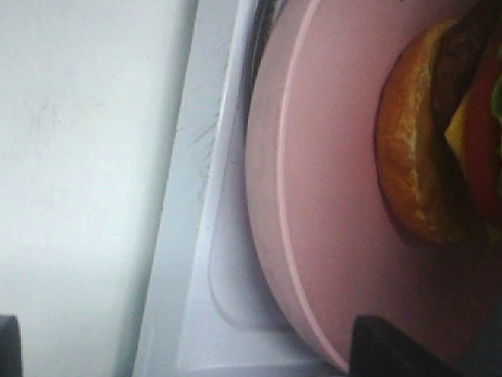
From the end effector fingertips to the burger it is 0.17 metres.
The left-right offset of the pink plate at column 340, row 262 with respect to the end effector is 0.07 metres right.
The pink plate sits 0.26 metres from the camera.
